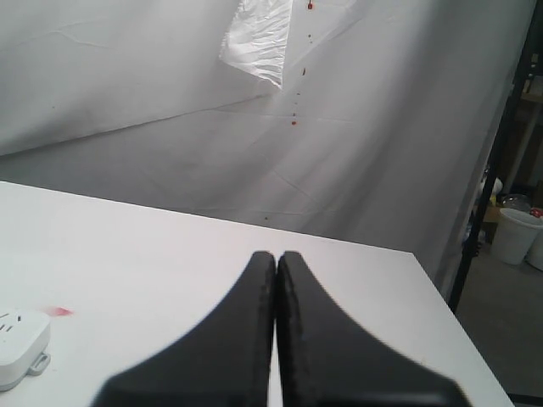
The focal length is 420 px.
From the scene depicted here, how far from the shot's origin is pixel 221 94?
95.8 centimetres

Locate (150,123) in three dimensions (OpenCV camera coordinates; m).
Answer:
(-0.278, -0.146, 0.970)

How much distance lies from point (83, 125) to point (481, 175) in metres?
0.96

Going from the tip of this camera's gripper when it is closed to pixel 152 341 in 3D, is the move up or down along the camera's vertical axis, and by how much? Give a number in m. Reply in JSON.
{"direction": "down", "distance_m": 0.120}

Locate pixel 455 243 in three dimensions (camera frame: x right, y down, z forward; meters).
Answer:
(0.487, 0.152, 1.113)

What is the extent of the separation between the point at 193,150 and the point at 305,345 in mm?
958

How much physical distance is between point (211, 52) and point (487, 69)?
2.088 feet

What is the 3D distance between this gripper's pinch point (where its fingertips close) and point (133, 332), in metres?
0.35

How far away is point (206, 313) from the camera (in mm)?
475

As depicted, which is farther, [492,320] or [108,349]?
[492,320]

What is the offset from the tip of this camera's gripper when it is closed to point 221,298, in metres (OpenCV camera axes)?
(-0.062, 0.102, 0.387)

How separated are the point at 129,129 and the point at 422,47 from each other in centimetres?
69.8

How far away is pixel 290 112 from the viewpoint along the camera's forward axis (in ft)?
3.24

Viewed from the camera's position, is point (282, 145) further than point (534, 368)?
No

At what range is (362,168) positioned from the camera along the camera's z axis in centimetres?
103.6

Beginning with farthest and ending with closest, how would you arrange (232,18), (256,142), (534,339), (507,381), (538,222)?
(538,222) → (534,339) → (507,381) → (256,142) → (232,18)

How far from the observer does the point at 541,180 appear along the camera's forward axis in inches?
150.32

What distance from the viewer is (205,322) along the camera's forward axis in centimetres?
7.8

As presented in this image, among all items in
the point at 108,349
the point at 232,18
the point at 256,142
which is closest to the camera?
the point at 108,349

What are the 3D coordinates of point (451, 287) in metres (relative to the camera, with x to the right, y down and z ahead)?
(0.495, 0.276, 1.154)

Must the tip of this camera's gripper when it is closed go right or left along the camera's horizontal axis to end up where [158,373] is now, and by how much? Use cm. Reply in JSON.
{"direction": "left", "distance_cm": 1.7}

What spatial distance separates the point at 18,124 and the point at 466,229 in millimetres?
1106

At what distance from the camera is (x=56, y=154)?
97.9 centimetres

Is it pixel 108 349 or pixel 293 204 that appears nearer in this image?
pixel 108 349

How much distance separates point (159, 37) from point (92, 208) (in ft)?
1.41

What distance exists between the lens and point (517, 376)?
156.4 cm

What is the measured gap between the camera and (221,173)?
3.368 ft
